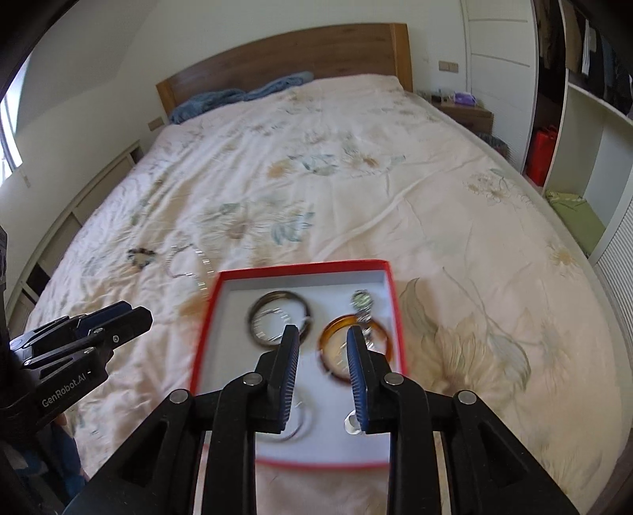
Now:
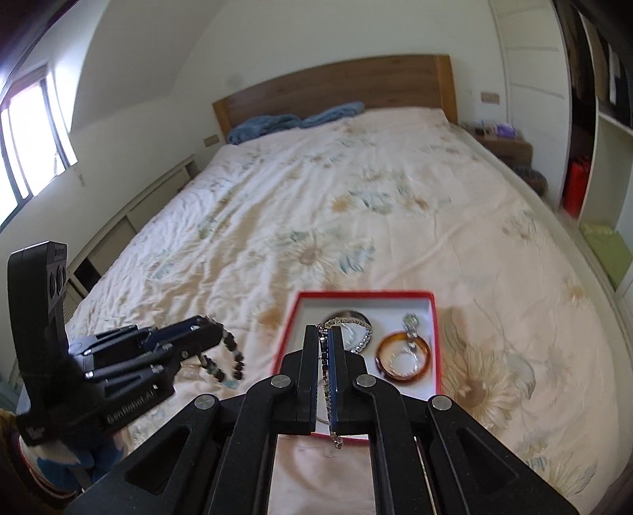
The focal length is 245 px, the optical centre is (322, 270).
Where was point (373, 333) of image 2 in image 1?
[313, 319]
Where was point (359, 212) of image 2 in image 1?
[297, 176]
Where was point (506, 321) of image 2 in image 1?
[486, 293]
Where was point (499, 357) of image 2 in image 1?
[482, 340]
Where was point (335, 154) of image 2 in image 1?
[277, 122]
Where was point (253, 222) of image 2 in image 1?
[184, 199]
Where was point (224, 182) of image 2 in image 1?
[163, 163]
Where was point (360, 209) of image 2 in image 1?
[299, 172]
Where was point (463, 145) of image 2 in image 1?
[418, 108]
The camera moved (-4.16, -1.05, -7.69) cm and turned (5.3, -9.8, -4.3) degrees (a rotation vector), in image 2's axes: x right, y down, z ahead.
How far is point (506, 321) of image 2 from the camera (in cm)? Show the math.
In image 1: (486, 293)
Lens distortion: too large to triangulate
Estimated depth ≈ 27.2 cm
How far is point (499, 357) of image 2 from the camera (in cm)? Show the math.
In image 1: (482, 340)
Lens distortion: too large to triangulate
Estimated depth ≈ 24.5 cm
